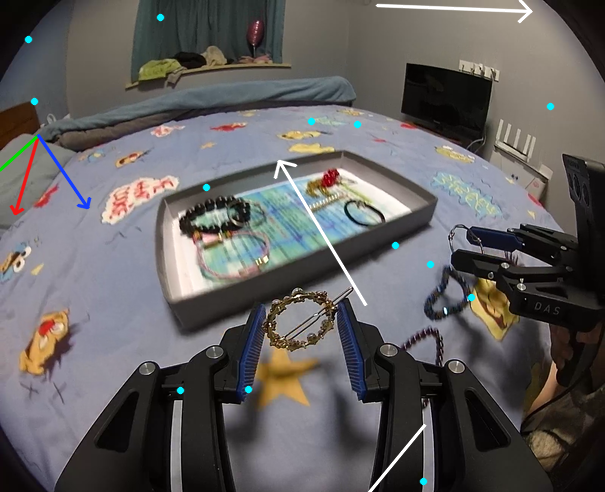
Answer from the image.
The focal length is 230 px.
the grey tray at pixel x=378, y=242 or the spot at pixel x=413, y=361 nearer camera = The spot at pixel x=413, y=361.
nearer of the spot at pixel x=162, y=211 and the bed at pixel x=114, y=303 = The bed at pixel x=114, y=303.
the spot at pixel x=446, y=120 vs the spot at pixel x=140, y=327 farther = The spot at pixel x=446, y=120.
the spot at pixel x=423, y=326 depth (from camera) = 16.5 centimeters.
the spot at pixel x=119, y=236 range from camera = 23.9 centimeters.
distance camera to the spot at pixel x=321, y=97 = 108.3 centimeters.
